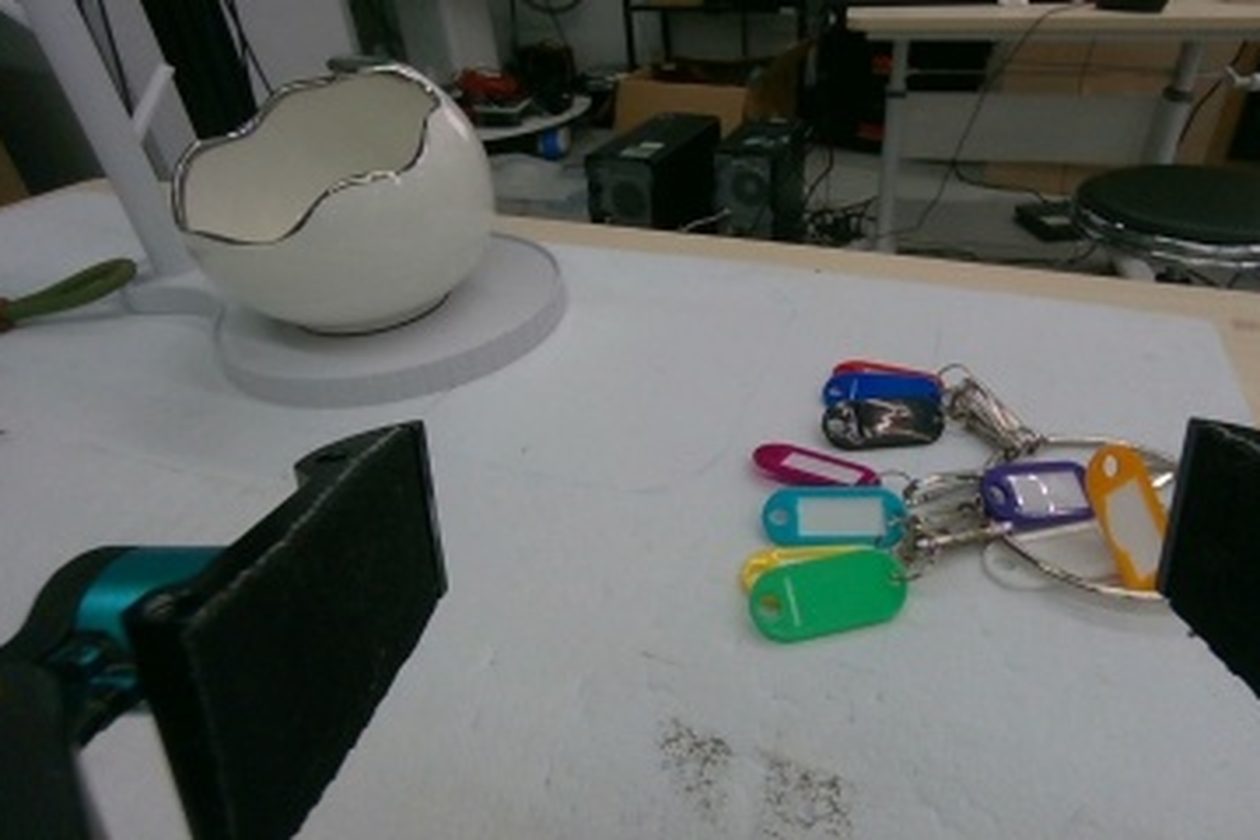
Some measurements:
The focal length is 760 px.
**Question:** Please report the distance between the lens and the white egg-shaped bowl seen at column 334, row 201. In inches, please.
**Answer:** 11.4 inches

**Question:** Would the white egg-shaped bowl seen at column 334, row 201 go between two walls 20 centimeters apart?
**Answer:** Yes

